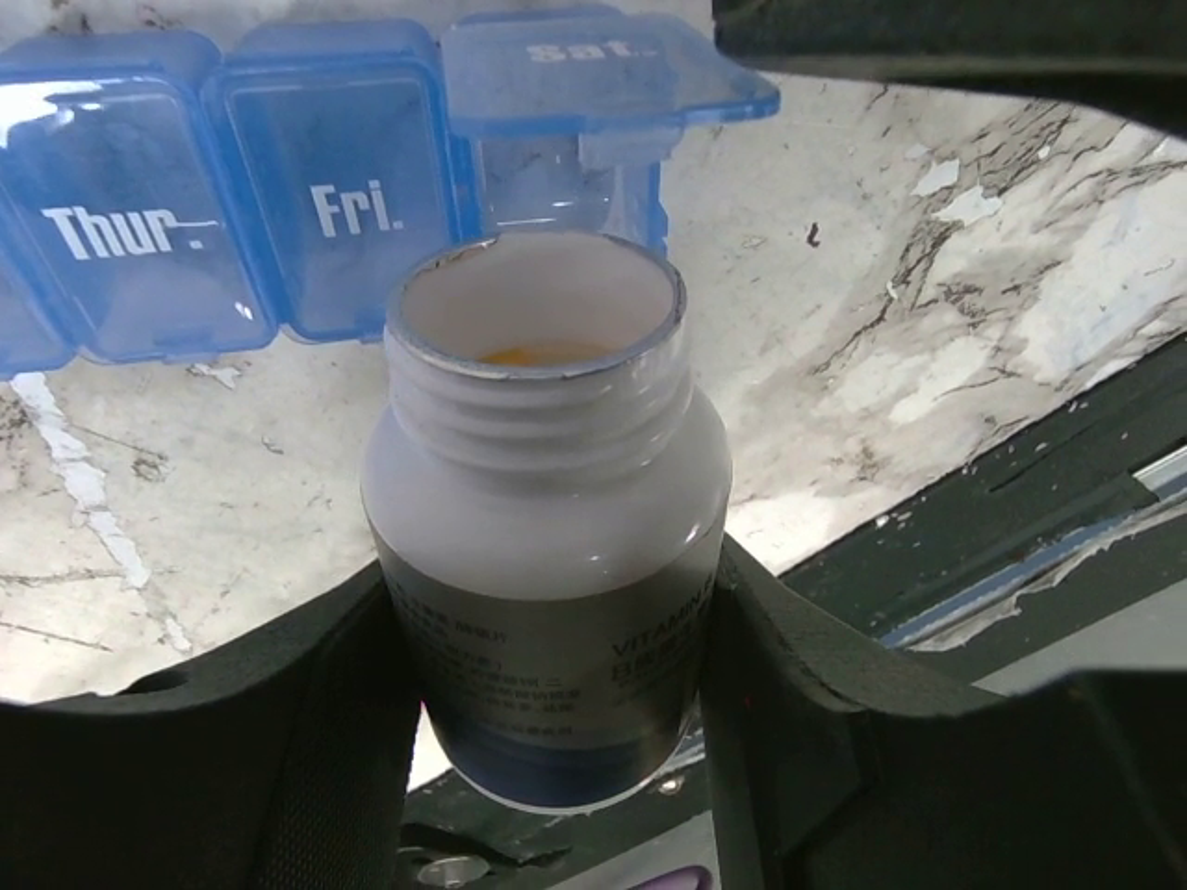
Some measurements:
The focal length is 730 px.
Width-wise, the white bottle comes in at 4.6 cm.
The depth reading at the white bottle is 8.2 cm.
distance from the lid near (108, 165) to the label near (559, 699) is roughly 8.7 cm
